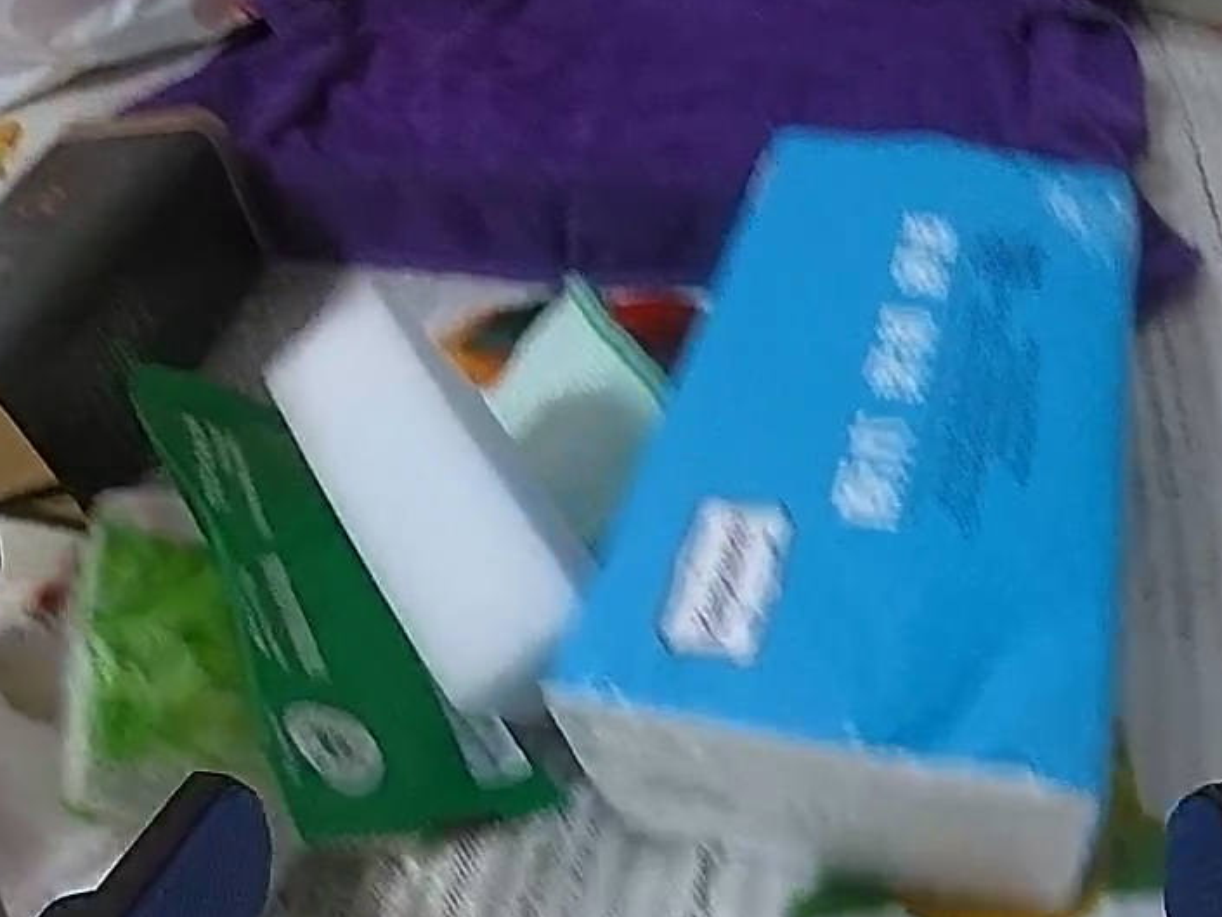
[INFO] gripper opening for the blue tissue pack: 8.3 cm
[INFO] farther from viewpoint the blue tissue pack vs the purple towel: The purple towel
[INFO] distance camera to the white sponge block near (467, 548): 18.1 cm
